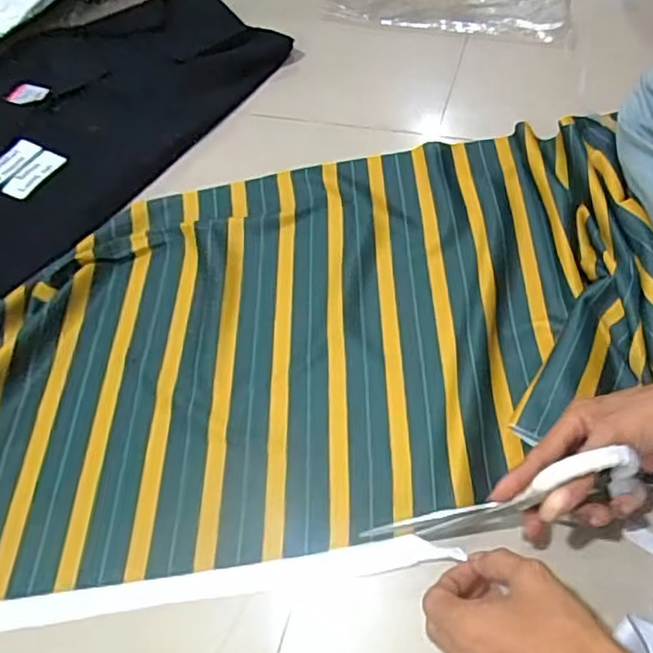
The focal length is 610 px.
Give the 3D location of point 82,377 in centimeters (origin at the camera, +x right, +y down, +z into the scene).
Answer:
(-21.3, 3.7, 65.7)

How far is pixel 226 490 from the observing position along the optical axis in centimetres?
55.1

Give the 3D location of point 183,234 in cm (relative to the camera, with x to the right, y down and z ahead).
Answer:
(-13.6, -10.1, 66.7)

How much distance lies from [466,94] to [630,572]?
512mm

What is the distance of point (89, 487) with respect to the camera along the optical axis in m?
0.636

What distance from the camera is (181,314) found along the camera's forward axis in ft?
2.049

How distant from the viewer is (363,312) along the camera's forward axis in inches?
23.30

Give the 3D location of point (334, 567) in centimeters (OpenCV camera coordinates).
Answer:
(1.4, 17.0, 49.7)

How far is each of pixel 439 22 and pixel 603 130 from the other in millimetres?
276

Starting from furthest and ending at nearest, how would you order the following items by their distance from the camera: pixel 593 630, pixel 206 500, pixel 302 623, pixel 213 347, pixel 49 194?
1. pixel 49 194
2. pixel 213 347
3. pixel 206 500
4. pixel 302 623
5. pixel 593 630

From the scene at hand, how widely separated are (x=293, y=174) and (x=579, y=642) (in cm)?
50.8

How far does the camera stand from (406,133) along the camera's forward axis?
68.4 centimetres

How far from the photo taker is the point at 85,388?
65.8 cm

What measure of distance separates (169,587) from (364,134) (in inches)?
18.28

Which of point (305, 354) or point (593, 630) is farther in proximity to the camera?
point (305, 354)

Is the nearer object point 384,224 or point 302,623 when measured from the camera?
point 302,623

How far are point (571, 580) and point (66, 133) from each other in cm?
71.4

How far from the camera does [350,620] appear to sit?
0.485m

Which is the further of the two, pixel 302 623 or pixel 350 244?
pixel 350 244

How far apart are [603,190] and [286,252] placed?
0.320m

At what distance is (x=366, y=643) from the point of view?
0.478 m

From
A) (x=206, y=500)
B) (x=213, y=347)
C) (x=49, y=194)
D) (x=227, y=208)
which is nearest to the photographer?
(x=206, y=500)

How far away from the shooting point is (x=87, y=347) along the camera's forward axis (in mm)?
659
